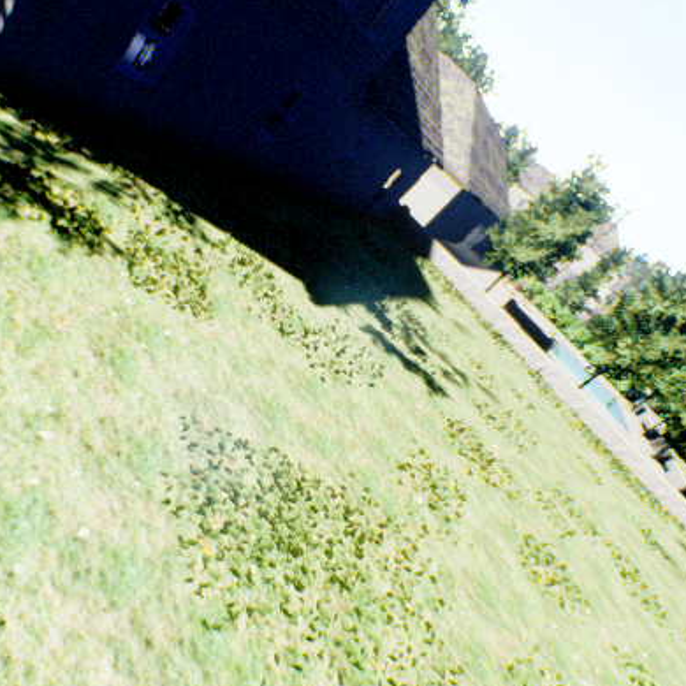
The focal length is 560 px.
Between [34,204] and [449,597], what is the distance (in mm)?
7365

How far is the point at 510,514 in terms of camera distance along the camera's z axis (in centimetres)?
1128

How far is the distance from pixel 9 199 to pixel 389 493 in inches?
252

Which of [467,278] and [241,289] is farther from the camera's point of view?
[467,278]

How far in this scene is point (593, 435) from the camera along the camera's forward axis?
25.5 metres

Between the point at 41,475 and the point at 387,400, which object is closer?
the point at 41,475

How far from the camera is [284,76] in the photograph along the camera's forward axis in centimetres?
1355

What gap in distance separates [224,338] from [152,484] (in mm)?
3270

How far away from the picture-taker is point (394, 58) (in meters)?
19.4

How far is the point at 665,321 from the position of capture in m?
26.8

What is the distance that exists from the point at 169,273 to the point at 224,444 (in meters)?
3.18

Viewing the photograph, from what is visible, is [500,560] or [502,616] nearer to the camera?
[502,616]

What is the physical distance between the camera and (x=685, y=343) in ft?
83.4

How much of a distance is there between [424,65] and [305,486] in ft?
70.1

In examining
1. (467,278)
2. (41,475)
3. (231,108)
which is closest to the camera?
(41,475)

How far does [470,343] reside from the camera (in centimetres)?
2074

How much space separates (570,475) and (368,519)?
12.1m

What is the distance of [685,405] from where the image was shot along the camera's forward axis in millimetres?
35823

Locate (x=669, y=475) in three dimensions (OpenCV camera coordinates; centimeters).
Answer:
(1870, 778, 3359)

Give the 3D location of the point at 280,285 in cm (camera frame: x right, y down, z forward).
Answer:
(-127, -110, 1118)

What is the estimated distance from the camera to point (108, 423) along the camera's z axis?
17.1 ft

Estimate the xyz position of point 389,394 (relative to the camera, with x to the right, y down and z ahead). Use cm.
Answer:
(89, 106, 1120)

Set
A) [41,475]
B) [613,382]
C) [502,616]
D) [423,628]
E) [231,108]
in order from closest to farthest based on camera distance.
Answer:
[41,475], [423,628], [502,616], [231,108], [613,382]
